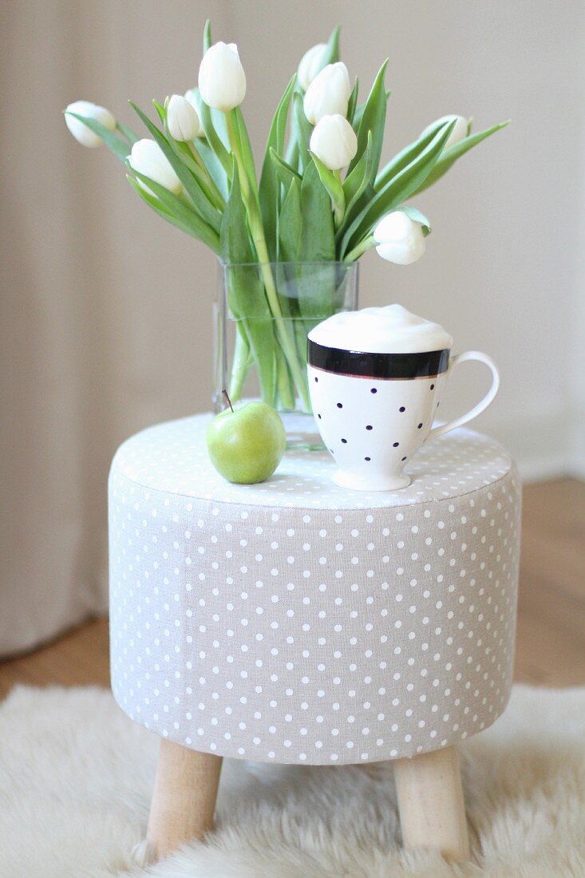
[request] What depth does the camera see the white teacup at?
[reply] 4.0 ft
[request] what depth is the round upholstered stool at
[reply] 4.0 ft
[request] How far is it from the tulip bouquet located at (282, 195) over to the round upholstered stool located at (313, 619)?
[reply] 1.4 ft
[request] What distance separates the green apple from the camera?
[reply] 4.1 ft
[request] In the actual world, the green apple located at (246, 442) is how far from the white teacup located at (381, 391)?
[reply] 0.4 ft
[request] How much distance separates the camera from the tulip bouquet?
[reply] 4.5 ft
